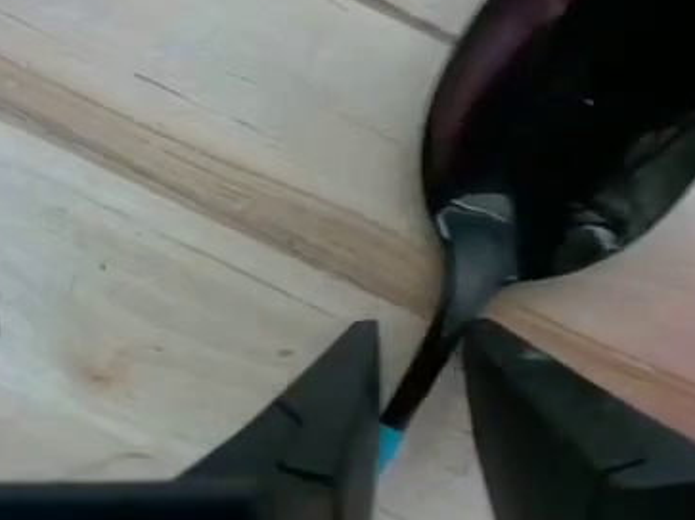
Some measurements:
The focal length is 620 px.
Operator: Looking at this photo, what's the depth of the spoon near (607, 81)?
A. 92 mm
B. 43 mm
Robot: A
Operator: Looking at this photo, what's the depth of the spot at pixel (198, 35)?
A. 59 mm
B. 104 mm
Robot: B
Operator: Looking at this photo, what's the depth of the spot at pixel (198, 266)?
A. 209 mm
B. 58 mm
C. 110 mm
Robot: C
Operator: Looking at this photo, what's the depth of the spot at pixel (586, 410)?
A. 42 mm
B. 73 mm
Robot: B
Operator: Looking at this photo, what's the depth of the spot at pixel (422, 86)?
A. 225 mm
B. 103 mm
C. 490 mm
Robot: B
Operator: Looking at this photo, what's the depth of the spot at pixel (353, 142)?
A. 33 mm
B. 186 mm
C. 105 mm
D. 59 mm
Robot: C
